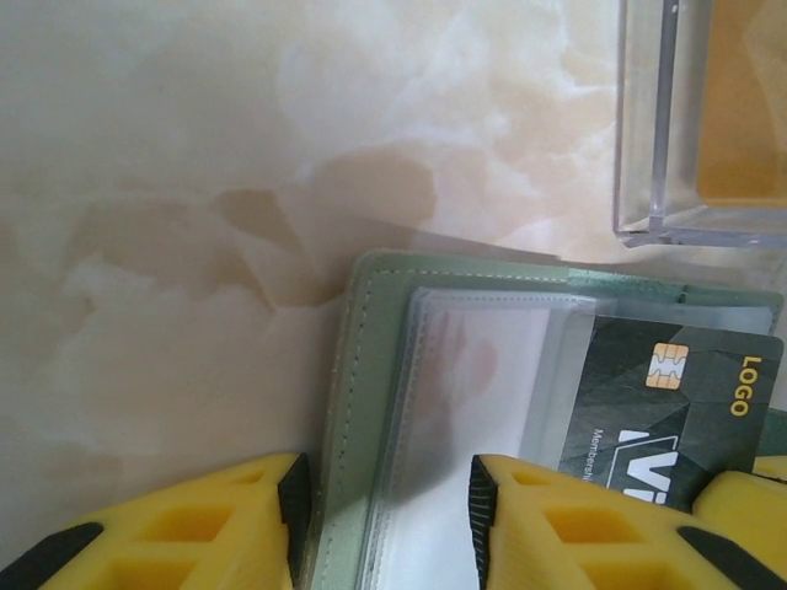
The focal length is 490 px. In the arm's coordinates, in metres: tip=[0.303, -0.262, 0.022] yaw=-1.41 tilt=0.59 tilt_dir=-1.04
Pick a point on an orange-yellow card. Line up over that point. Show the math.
Orange-yellow card: at (744, 98)
Where the gripper would land: (384, 470)
Gap right in the image: about 0.089 m
Gap up in the image: about 0.074 m
Image right, in the arm's axes = (cos(yaw), sin(yaw)) = (cos(-1.41), sin(-1.41)) = (0.160, -0.987)
Image up, in the arm's axes = (-sin(yaw), cos(yaw)) = (0.987, 0.160)
Move = gap right * image right + gap up * image up = 0.089 * (0.160, -0.987) + 0.074 * (0.987, 0.160) = (0.087, -0.076) m
New position = tip + move = (0.303, -0.262) + (0.087, -0.076) = (0.390, -0.338) m
Length of the move = sqrt(0.087^2 + (-0.076)^2) = 0.116 m
Lined up already (within 0.02 m)? 0.116 >= 0.02, so no
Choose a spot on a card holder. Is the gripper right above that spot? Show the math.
Card holder: at (369, 369)
Where the gripper would land: (384, 470)
Gap right in the image: about -0.003 m
Gap up in the image: about 0.022 m
Image right, in the arm's axes = (cos(yaw), sin(yaw)) = (cos(-1.41), sin(-1.41)) = (0.160, -0.987)
Image up, in the arm's axes = (-sin(yaw), cos(yaw)) = (0.987, 0.160)
Move = gap right * image right + gap up * image up = -0.003 * (0.160, -0.987) + 0.022 * (0.987, 0.160) = (0.021, 0.006) m
New position = tip + move = (0.303, -0.262) + (0.021, 0.006) = (0.324, -0.256) m
Length of the move = sqrt(0.021^2 + 0.006^2) = 0.022 m
Lined up (within 0.02 m)? 0.022 >= 0.02, so no
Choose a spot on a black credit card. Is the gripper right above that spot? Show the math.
Black credit card: at (689, 393)
Where the gripper would land: (384, 470)
Gap right in the image: about 0.075 m
Gap up in the image: about 0.005 m
Image right, in the arm's axes = (cos(yaw), sin(yaw)) = (cos(-1.41), sin(-1.41)) = (0.160, -0.987)
Image up, in the arm's axes = (-sin(yaw), cos(yaw)) = (0.987, 0.160)
Move = gap right * image right + gap up * image up = 0.075 * (0.160, -0.987) + 0.005 * (0.987, 0.160) = (0.017, -0.073) m
New position = tip + move = (0.303, -0.262) + (0.017, -0.073) = (0.320, -0.335) m
Length of the move = sqrt(0.017^2 + (-0.073)^2) = 0.075 m
Lined up (within 0.02 m)? 0.075 >= 0.02, so no
